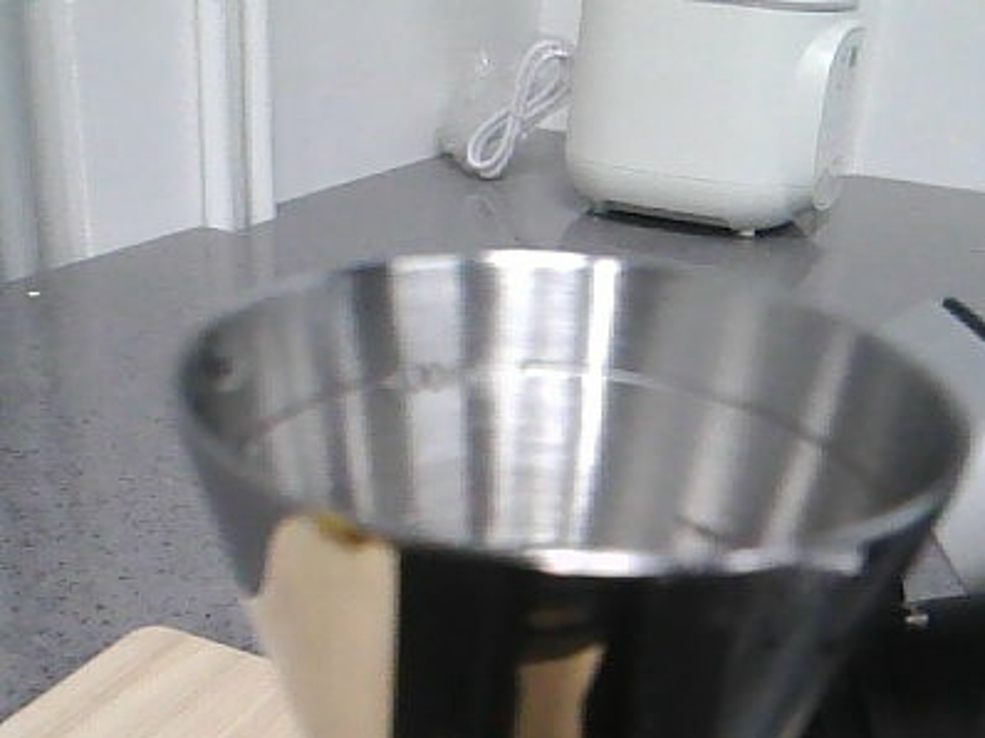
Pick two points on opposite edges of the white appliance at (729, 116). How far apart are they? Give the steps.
Physical size ≈ 22.0 cm
Edges: (570, 116), (852, 116)
Size in the image = 852 - 570 = 282 px
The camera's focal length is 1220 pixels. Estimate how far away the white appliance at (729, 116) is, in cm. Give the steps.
Depth = focal length · physical size / size in the image = 1220 · 22.0 / 282 = 95.2 cm
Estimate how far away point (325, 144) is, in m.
0.969
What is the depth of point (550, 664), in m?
0.061
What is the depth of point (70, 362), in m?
0.603
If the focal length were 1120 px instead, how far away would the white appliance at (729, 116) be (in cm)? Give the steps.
Depth = focal length · physical size / size in the image = 1120 · 22.0 / 282 = 87.4 cm
